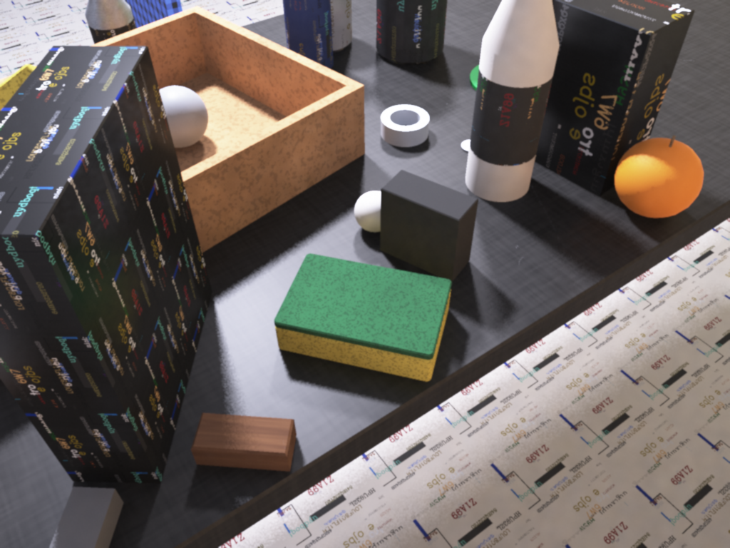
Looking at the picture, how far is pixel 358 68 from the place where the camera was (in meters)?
0.77

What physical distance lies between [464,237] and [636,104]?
0.629ft

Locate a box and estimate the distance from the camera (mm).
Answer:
[607, 83], 528 mm

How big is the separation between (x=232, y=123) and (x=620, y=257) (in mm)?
410

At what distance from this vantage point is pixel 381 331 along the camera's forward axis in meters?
0.44

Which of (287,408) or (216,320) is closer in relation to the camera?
(287,408)

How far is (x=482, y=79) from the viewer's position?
1.714 ft

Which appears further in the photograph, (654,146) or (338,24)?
(338,24)

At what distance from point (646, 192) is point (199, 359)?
1.260ft

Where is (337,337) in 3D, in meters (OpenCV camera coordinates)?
(-0.019, 0.044, 0.438)

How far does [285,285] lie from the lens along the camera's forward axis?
515 millimetres

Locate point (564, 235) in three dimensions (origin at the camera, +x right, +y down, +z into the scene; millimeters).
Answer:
(173, -34, 554)

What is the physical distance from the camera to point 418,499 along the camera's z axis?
121.0cm

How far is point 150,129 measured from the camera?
37.0cm

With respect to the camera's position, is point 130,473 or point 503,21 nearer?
point 130,473

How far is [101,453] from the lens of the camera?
14.61 inches

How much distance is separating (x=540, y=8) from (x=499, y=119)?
0.09 metres

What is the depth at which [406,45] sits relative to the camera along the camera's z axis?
748 mm
